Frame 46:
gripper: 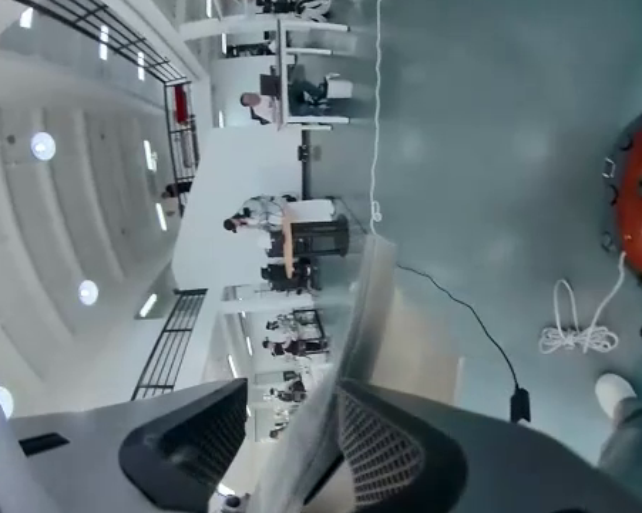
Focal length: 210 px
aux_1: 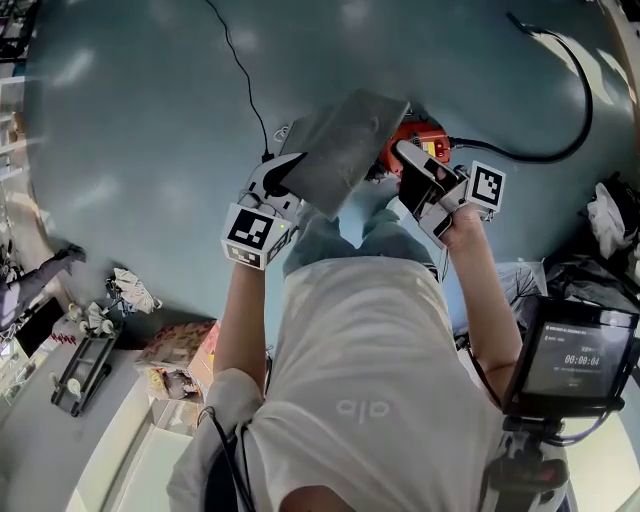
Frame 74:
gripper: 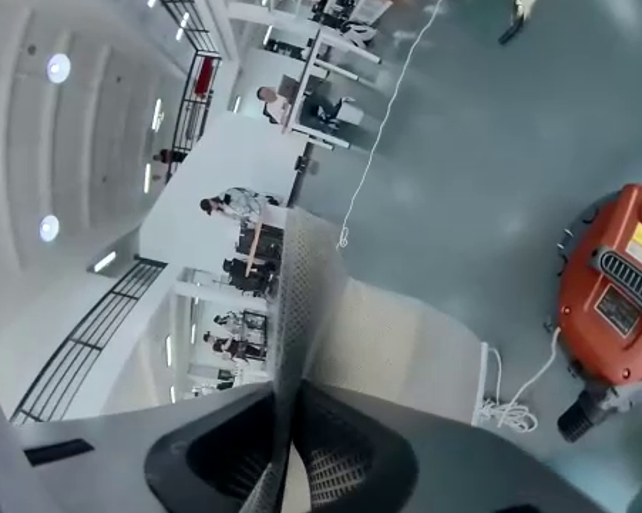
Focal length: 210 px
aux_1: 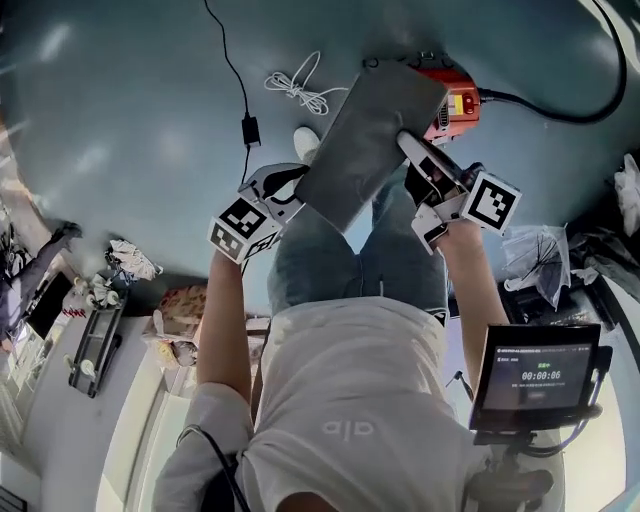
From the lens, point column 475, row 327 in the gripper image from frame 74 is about 0.71 m away.
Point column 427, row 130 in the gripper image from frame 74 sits 1.17 m from the camera.
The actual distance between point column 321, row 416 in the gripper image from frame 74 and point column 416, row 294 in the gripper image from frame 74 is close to 1.07 m.
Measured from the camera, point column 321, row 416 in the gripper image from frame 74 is 0.07 m away.
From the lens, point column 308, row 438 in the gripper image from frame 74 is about 0.08 m away.
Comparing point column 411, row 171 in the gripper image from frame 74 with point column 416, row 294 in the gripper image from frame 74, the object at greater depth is point column 411, row 171 in the gripper image from frame 74.
